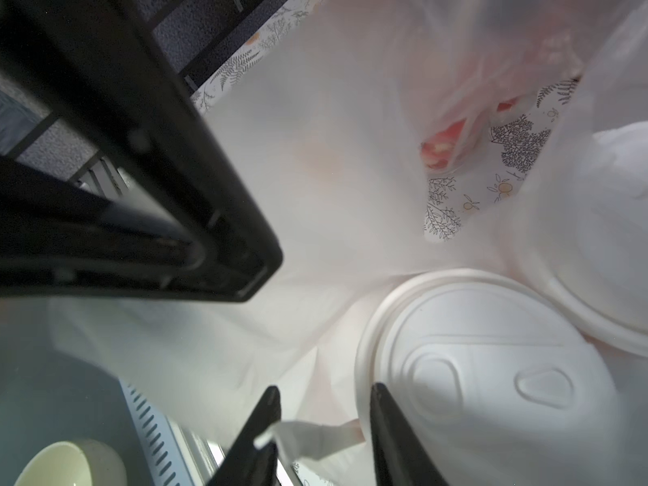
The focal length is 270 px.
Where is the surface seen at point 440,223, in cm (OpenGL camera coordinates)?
(12.9, 2.0, -30.3)

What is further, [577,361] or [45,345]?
[45,345]

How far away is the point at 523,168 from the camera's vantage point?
29.7cm

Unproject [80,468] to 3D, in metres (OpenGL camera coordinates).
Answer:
(-0.256, -0.220, -0.280)

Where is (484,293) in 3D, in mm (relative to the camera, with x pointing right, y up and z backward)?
(66, -19, -112)

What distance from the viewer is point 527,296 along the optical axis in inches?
4.27

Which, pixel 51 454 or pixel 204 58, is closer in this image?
pixel 51 454

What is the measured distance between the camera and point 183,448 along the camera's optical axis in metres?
0.295

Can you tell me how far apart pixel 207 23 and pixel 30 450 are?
68.9 centimetres

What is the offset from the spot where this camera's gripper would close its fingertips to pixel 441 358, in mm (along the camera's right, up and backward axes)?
(45, 10, -9)

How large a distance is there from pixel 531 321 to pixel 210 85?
1.949 feet

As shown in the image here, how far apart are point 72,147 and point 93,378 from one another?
0.394 metres

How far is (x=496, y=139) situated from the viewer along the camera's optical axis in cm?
31.8

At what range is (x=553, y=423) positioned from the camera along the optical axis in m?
0.091

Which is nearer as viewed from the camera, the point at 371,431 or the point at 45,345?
the point at 371,431

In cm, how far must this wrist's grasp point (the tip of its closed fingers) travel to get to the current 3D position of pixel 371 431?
2.1

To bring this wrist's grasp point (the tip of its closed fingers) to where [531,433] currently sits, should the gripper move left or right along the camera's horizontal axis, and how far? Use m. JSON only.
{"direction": "right", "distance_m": 0.070}

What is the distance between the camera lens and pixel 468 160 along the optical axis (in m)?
0.317

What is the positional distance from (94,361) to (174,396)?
0.152 metres

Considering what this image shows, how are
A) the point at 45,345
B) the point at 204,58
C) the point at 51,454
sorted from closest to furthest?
the point at 51,454 → the point at 45,345 → the point at 204,58

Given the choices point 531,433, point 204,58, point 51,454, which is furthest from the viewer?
point 204,58

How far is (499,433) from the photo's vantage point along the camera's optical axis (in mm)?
93

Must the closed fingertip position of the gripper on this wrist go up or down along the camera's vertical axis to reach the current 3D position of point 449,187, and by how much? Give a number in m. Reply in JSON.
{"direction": "up", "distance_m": 0.111}

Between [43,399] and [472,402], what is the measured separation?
54.2cm

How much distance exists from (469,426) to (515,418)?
0.052 ft

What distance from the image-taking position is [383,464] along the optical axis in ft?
0.261

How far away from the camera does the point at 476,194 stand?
30.2cm
